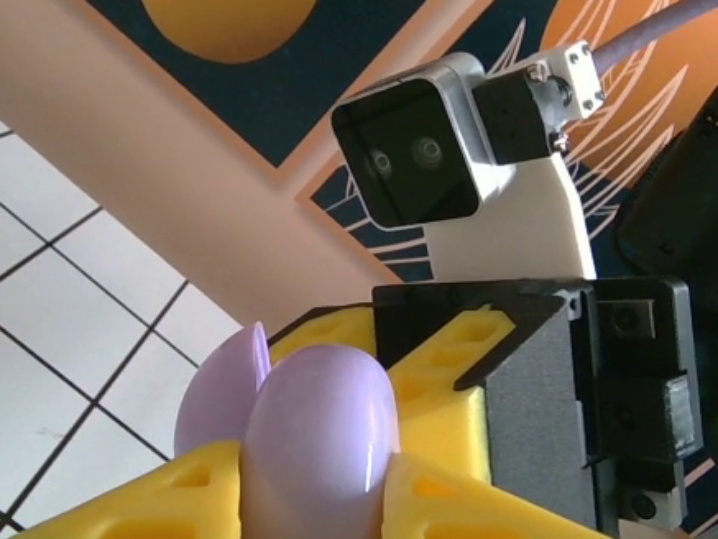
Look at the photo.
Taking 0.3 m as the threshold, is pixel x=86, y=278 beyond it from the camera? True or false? True.
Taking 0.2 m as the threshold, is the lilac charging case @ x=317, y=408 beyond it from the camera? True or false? False.
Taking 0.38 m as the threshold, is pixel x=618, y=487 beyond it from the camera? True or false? False.
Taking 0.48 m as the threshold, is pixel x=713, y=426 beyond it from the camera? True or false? False.
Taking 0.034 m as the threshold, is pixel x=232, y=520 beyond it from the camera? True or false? True.
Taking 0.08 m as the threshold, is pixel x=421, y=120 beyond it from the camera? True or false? True.
